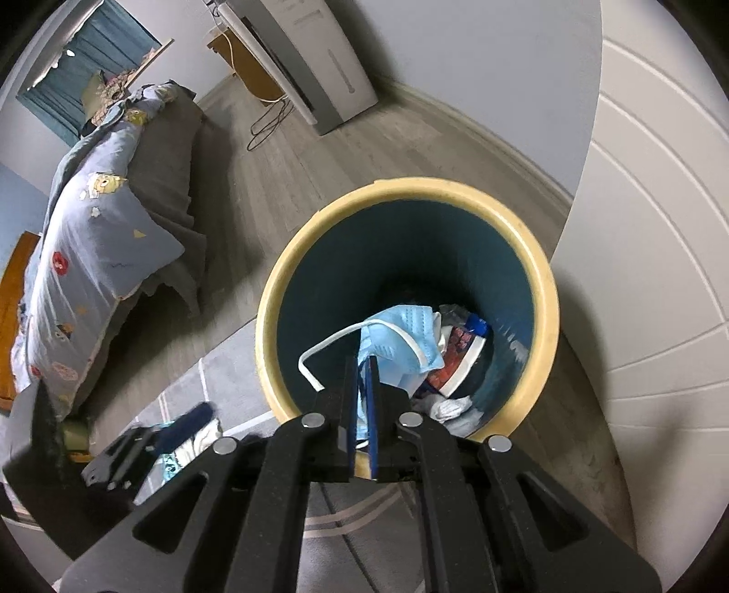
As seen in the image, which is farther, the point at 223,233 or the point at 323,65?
the point at 223,233

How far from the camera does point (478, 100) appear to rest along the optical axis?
0.414m

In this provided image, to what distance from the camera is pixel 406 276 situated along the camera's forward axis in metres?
0.387

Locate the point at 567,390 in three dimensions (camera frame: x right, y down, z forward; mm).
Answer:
(322, 142, 333)

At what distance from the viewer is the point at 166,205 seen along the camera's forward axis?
0.672 m

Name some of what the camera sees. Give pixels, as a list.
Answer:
- bed (91,227)
- blue face mask (401,332)

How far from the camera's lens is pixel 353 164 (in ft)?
2.234

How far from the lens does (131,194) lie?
17.51 inches

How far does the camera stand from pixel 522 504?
0.145 ft

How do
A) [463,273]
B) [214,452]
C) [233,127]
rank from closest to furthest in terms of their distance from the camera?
[214,452]
[463,273]
[233,127]

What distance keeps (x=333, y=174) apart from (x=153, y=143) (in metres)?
0.786

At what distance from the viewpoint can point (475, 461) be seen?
0.068 meters

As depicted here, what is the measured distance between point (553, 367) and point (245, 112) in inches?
68.41

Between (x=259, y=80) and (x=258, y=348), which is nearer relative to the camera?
(x=258, y=348)

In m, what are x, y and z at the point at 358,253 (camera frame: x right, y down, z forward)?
(-0.003, -0.052, 0.322)

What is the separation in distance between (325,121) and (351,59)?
0.749ft

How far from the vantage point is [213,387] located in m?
0.302

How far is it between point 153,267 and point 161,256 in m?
0.038
